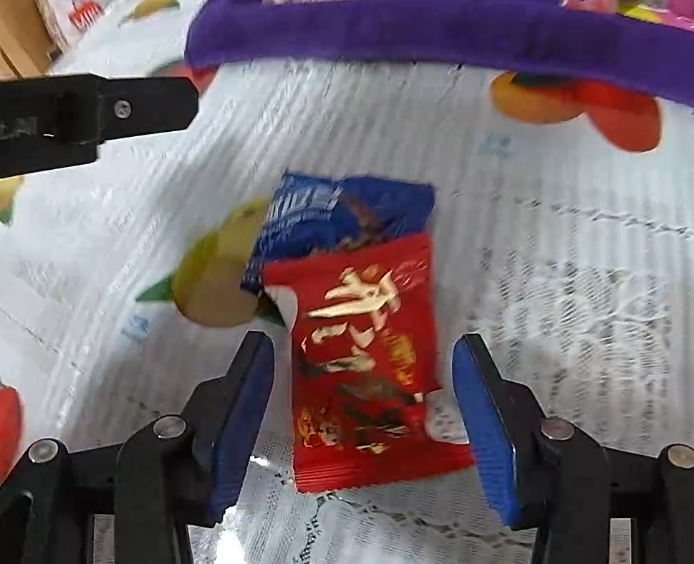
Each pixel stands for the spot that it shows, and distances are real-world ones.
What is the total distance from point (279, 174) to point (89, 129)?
4.60 inches

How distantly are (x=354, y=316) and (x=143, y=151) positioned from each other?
18.6 cm

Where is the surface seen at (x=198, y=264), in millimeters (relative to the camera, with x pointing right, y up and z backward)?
(-62, 6, -178)

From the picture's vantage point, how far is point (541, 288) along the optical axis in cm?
14.0

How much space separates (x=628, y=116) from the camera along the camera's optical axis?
158 millimetres

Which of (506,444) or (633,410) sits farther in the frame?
(633,410)

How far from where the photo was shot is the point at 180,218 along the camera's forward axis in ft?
0.637

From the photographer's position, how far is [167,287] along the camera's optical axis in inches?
6.91

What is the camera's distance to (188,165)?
210 mm

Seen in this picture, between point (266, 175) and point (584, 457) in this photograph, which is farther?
point (266, 175)

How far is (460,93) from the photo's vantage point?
0.185m

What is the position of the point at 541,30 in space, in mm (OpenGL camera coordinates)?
(88, 112, -162)

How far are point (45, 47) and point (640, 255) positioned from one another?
3.314 feet

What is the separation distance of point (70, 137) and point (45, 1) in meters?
0.884

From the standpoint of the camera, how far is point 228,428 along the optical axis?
0.256 ft

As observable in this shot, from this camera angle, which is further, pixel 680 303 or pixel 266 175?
pixel 266 175

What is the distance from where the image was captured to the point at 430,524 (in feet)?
0.377

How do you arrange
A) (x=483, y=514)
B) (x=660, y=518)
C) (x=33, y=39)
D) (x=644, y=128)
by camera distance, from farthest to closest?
(x=33, y=39)
(x=644, y=128)
(x=483, y=514)
(x=660, y=518)

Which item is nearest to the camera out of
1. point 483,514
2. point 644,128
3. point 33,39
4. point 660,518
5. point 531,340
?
point 660,518

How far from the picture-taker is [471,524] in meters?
0.112

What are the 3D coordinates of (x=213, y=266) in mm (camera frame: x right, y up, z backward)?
(-55, 5, -176)

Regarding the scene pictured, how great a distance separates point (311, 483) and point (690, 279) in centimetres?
14.4

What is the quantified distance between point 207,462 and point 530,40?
20.3 cm
